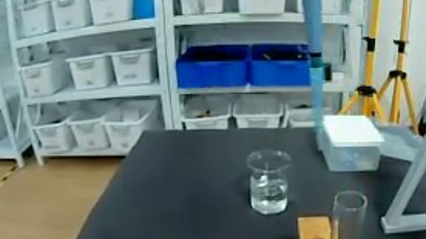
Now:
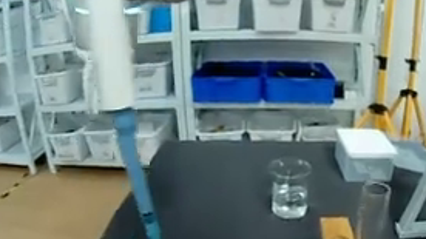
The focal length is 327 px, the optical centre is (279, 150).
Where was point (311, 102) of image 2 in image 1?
[298, 85]
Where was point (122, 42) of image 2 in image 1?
moved
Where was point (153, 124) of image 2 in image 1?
[138, 111]
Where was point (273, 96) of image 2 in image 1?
[259, 79]
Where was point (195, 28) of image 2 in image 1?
[178, 13]
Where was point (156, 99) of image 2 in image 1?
[141, 86]
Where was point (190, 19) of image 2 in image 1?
[173, 4]
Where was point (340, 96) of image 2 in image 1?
[327, 78]
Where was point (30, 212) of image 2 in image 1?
[18, 206]
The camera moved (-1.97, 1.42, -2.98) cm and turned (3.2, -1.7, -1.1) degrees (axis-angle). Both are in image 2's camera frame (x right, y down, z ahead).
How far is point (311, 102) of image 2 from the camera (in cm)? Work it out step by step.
Same point in image 1: (298, 85)
Lens distortion: small
Corrected for the turn = (298, 85) rotated by (-3.2, 1.7, 1.1) degrees = (309, 104)
Disparity in x = 309 - 311 = -2 px, too small to triangulate
Estimated depth: about 190.2 cm
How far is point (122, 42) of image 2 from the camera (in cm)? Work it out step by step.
Same point in image 1: it moved, so can't triangulate
Estimated depth: about 16.3 cm
